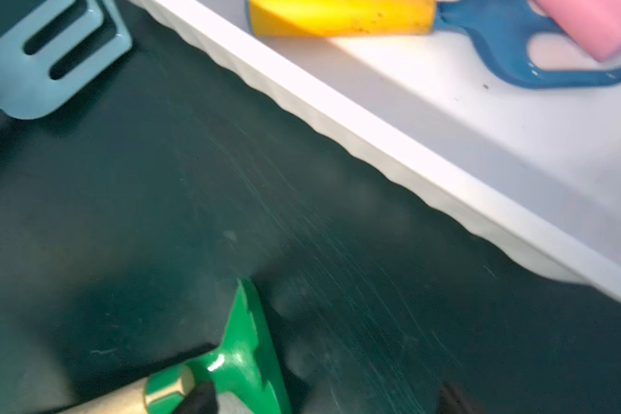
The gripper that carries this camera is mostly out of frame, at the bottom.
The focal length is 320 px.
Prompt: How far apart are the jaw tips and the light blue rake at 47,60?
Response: About 24.4 centimetres.

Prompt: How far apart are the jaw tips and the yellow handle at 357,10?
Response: About 18.1 centimetres.

